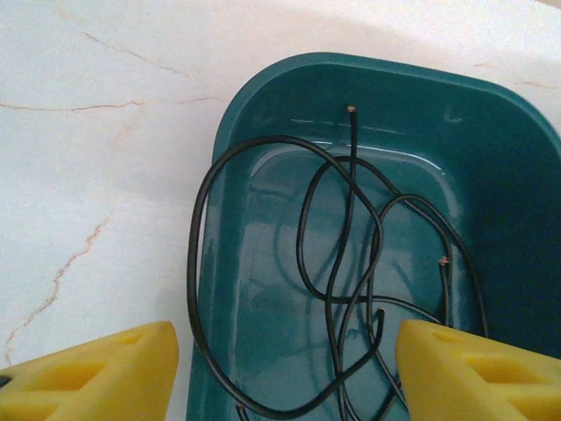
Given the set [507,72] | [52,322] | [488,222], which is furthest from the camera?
[507,72]

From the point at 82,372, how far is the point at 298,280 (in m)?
0.125

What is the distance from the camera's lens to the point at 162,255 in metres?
0.177

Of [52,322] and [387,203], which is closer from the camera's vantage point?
[52,322]

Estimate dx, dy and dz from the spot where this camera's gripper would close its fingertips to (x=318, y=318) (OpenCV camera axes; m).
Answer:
(0.019, 0.024, 0.091)

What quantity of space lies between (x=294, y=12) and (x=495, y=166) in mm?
149

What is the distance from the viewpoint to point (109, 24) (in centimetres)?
19.0

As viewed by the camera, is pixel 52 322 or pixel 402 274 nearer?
pixel 52 322

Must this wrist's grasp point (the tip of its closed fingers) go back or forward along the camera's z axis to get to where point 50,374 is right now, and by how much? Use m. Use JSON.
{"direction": "back", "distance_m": 0.028}

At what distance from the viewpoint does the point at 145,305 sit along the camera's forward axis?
172 millimetres

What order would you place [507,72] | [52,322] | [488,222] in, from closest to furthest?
[52,322], [488,222], [507,72]

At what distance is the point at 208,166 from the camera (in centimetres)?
18.9

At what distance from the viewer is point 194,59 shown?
0.197 metres

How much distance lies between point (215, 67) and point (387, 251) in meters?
0.145

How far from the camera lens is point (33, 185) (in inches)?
6.70

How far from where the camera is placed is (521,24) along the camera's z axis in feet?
0.820

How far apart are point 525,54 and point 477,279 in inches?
6.78

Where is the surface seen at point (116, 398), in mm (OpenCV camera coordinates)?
(-30, 35, 63)

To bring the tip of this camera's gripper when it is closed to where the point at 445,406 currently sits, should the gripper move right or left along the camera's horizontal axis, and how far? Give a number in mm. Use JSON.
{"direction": "right", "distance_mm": 31}

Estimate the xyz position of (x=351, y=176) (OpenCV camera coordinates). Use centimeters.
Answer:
(3.9, -1.8, 19.2)

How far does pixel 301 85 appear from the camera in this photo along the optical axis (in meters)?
0.145

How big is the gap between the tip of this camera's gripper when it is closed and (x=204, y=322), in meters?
0.037

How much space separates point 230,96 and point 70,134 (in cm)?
8.7

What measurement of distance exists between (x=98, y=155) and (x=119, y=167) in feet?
0.041

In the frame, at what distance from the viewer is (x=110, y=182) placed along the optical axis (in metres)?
0.178

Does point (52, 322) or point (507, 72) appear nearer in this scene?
point (52, 322)

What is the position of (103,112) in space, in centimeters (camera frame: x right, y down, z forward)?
(-9.4, -5.2, 18.2)
